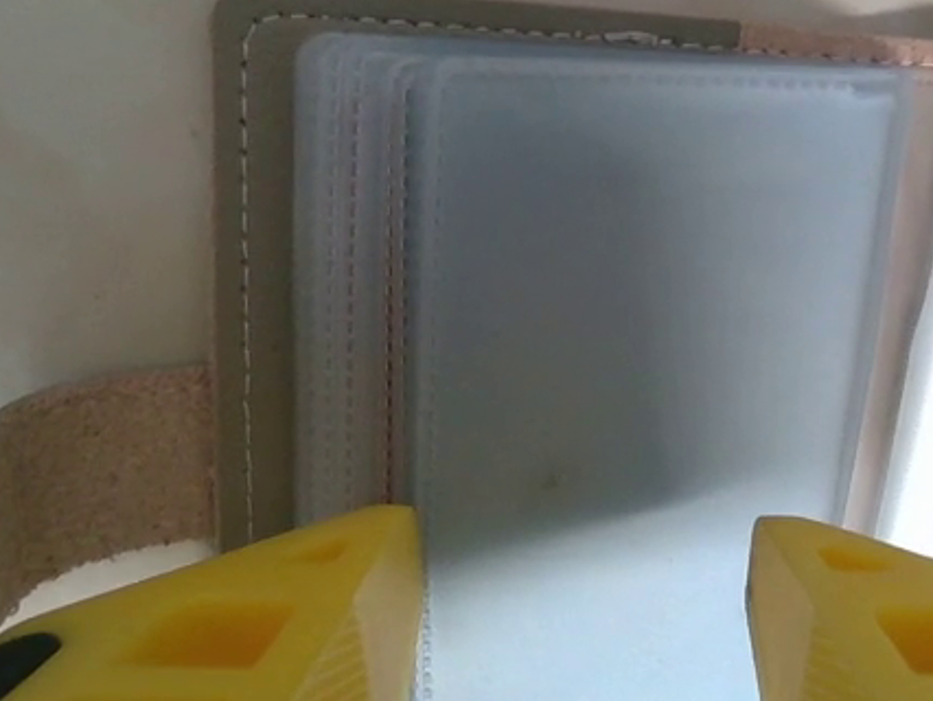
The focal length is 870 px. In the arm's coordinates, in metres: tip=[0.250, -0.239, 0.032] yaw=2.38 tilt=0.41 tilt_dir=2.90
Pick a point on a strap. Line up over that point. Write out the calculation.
Strap: pixel (90, 472)
Spot straight below the gripper: (563, 516)
Error right in the image ≈ -0.050 m
Error up in the image ≈ 0.009 m
Image right, in the arm's axes = (cos(yaw), sin(yaw)) = (cos(2.38), sin(2.38)) = (-0.724, 0.690)
Image up, in the arm's axes = (-sin(yaw), cos(yaw)) = (-0.690, -0.724)
Move = error right × image right + error up × image up = -0.050 × (-0.724, 0.690) + 0.009 × (-0.690, -0.724) = (0.030, -0.041) m
New position = tip + move = (0.250, -0.239) + (0.030, -0.041) = (0.280, -0.280) m
Length of the move = √(0.030² + (-0.041)²) = 0.051 m
Lined up to begin with (within 0.02 m)? 0.051 ≥ 0.02, so no
